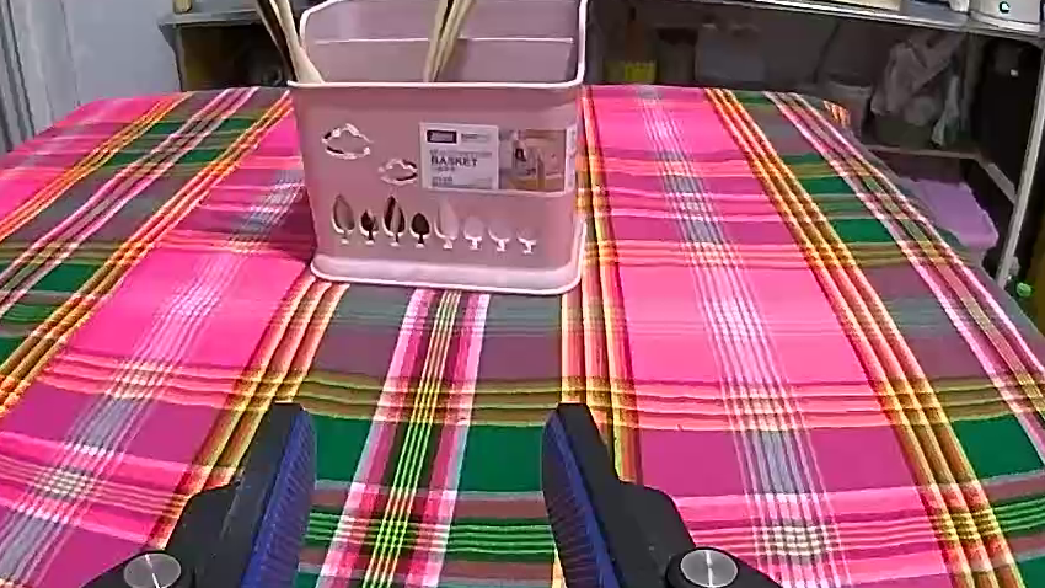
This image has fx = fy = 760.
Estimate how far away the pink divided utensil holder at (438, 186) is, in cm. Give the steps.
True size ~ 14.0 cm
Opposite edges: (299, 138), (578, 142)
Size in pixels = sqrt((578 - 299)**2 + (142 - 138)**2) = 279 px
Distance = focal length * true size / size in pixels = 760 * 14.0 / 279 = 38.1 cm
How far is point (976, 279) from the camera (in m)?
0.349
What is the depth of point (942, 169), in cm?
139.1
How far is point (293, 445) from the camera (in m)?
0.104
